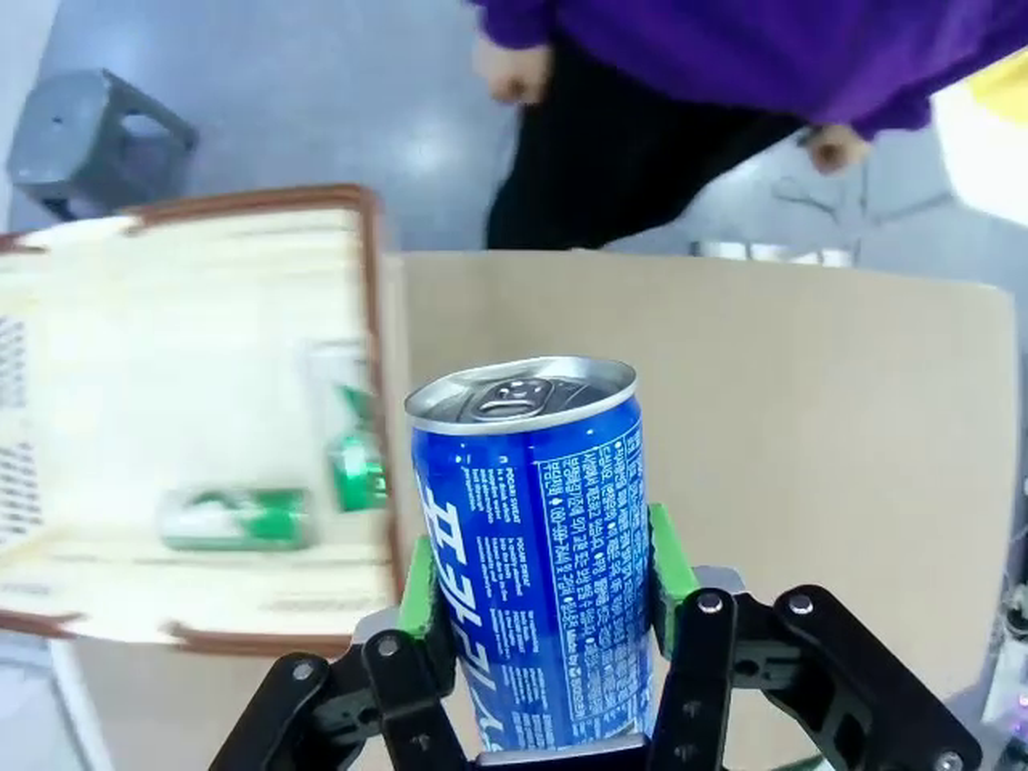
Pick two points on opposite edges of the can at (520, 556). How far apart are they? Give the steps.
Actual span ≈ 4.3 cm
Edge pixels: (439, 567), (648, 540)
Span in the image = √((648 - 439)² + (567 - 540)²) = 211 px
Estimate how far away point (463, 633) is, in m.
0.115
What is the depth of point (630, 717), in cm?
11.9
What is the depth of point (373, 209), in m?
0.283
